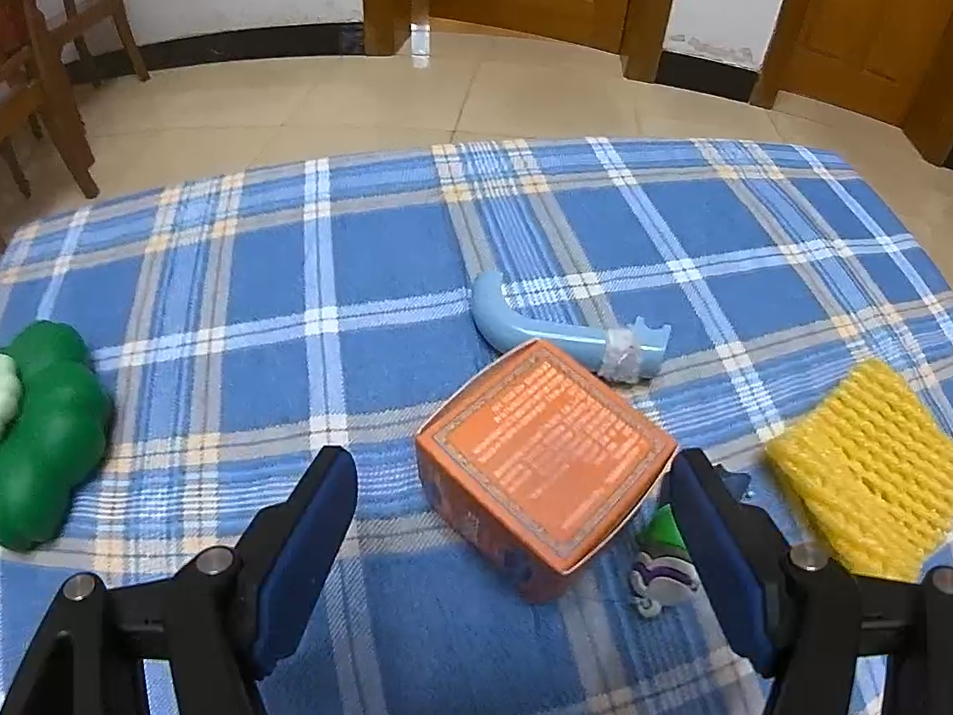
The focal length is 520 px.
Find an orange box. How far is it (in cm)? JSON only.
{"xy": [543, 468], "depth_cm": 11.4}
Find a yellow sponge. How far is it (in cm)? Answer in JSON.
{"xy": [873, 470], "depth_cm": 14.8}
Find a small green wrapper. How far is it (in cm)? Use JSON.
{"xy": [662, 558], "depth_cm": 12.7}
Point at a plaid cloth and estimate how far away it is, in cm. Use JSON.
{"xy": [228, 266], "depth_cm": 20.5}
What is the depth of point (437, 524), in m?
0.147
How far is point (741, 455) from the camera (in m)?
0.167
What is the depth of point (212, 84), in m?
1.476
